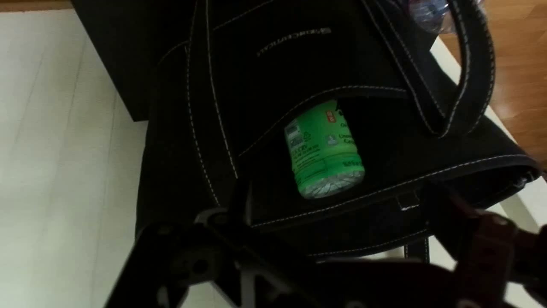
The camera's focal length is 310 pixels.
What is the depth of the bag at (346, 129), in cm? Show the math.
True size ≈ 38.5 cm
Edges: (148, 129), (500, 129)
Size in the image = 500 - 148 = 352 px
Distance from the camera = focal length × true size / size in the image = 310 × 38.5 / 352 = 33.9 cm
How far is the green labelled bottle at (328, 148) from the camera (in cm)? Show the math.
True size ≈ 6.4 cm
Edges: (291, 162), (353, 139)
Size in the image = √((353 - 291)² + (162 - 139)²) = 66 px
Distance from the camera = focal length × true size / size in the image = 310 × 6.4 / 66 = 30.1 cm
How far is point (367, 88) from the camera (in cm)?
29.7
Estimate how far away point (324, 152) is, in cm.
29.3
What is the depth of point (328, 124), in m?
0.30
